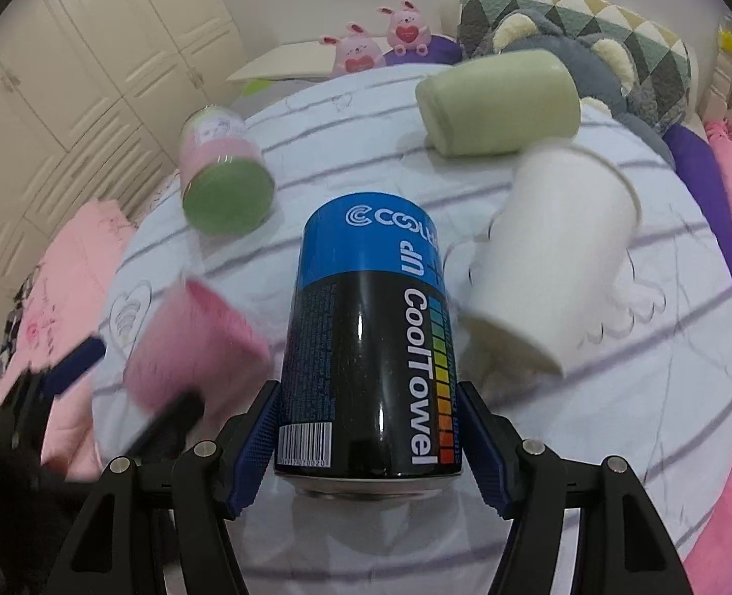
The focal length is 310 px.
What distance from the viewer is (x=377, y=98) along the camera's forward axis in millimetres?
263

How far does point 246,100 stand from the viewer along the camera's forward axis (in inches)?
37.82

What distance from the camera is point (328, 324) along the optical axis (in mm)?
97

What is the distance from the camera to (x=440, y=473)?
0.247ft

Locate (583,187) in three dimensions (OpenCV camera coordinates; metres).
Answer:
(0.086, -0.044, 0.097)

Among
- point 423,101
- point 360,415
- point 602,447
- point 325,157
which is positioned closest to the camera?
point 360,415

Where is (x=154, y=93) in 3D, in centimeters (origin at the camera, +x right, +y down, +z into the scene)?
(-111.2, -109.0, 110.6)

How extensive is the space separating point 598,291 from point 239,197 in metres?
0.207

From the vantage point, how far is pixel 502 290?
0.334ft

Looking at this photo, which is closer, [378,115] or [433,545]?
[433,545]

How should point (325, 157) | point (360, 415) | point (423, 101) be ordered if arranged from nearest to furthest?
point (360, 415) < point (423, 101) < point (325, 157)

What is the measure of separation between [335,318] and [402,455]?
4.6 centimetres

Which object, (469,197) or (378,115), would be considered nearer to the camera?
(469,197)

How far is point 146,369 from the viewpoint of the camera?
115 mm

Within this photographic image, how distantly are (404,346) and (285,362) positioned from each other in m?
0.043

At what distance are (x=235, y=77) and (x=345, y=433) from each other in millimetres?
1652

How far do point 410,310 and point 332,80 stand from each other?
341 millimetres

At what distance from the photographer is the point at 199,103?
1.357 metres

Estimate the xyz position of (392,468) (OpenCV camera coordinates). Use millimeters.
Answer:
(7, 44, 72)

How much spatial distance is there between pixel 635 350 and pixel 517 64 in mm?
185

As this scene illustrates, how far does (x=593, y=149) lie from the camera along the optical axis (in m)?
0.182

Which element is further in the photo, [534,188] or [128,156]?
[128,156]

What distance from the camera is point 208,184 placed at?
6.62 inches
